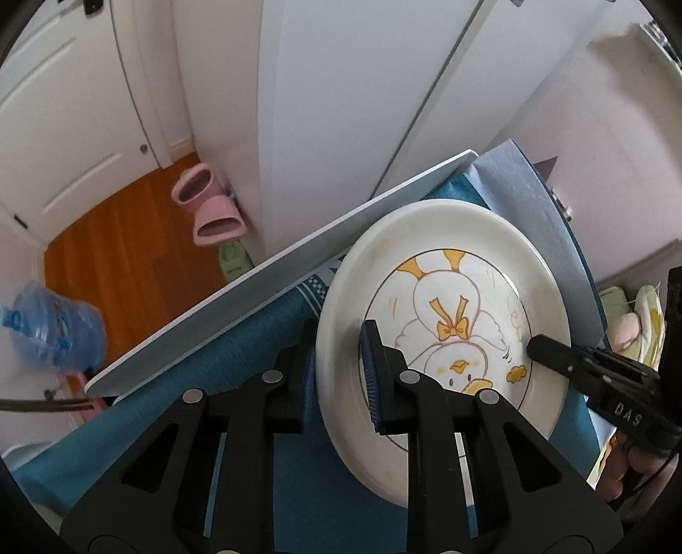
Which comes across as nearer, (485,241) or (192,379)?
(192,379)

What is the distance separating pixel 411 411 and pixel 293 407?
0.03 meters

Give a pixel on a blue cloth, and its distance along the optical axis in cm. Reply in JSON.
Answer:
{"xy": [239, 354], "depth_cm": 12.5}

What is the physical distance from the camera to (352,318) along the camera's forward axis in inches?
4.44

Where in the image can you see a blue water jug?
(51, 328)

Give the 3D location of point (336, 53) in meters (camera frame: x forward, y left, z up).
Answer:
(0.189, 0.003, 0.204)

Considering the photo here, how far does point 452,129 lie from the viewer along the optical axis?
49.4 cm

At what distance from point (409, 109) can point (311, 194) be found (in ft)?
0.72

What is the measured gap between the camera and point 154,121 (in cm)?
76.0

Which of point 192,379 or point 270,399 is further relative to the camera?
point 192,379

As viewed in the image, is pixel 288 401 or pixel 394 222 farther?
pixel 394 222

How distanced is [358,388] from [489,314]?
3.62 inches

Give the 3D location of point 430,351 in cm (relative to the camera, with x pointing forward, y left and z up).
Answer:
(12.7, -4.8, -4.4)

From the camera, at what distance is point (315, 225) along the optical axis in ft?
1.87

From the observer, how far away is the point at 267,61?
16.2 centimetres

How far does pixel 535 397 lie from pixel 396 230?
0.14m

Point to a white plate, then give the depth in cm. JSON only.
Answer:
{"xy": [448, 273], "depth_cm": 14.2}

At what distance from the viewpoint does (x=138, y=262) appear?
816 millimetres

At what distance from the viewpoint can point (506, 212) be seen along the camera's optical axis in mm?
160

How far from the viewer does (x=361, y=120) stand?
31.7cm
